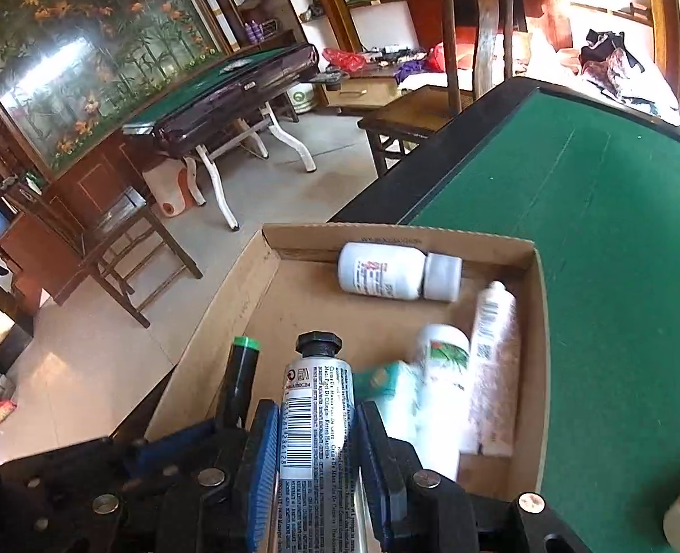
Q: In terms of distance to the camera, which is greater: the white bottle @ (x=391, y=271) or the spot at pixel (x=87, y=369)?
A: spot at pixel (x=87, y=369)
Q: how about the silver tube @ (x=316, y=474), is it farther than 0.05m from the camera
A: yes
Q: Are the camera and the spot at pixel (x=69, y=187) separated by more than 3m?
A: no
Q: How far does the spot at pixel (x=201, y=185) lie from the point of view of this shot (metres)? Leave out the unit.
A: 2.17
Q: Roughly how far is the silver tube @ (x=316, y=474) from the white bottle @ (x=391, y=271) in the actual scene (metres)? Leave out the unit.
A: 0.14
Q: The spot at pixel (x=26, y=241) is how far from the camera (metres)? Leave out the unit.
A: 1.75
